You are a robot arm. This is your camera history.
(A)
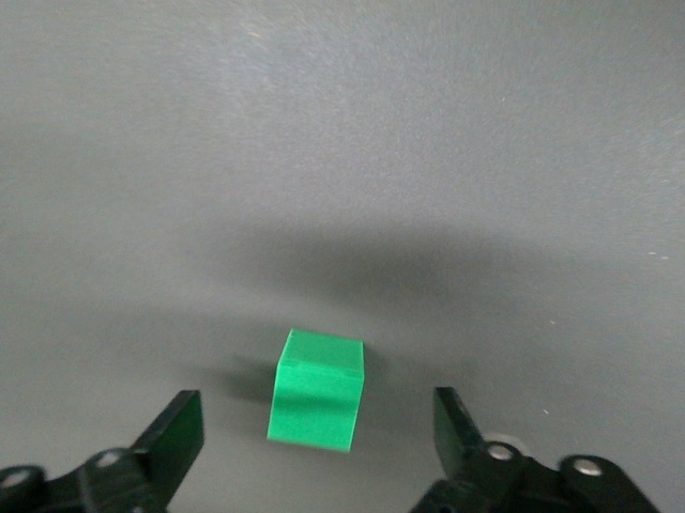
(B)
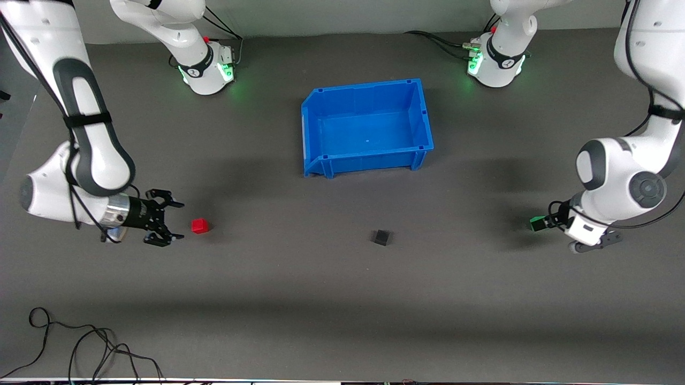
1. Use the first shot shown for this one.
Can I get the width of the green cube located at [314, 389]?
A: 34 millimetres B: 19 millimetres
A: 34 millimetres
